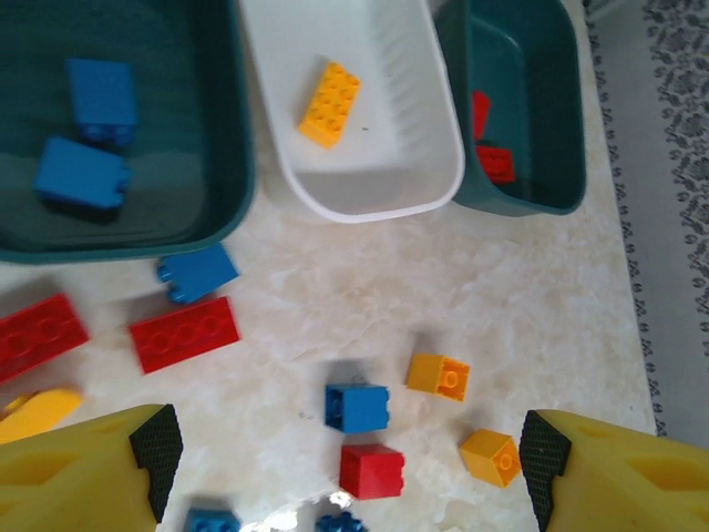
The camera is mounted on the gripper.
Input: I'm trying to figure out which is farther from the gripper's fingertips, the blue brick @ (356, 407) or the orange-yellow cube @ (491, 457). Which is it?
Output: the orange-yellow cube
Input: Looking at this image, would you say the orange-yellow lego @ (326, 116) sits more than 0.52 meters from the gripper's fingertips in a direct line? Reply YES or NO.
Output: NO
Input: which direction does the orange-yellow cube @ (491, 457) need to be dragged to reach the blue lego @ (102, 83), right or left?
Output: left
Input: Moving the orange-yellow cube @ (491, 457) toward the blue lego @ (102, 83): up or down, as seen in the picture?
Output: up
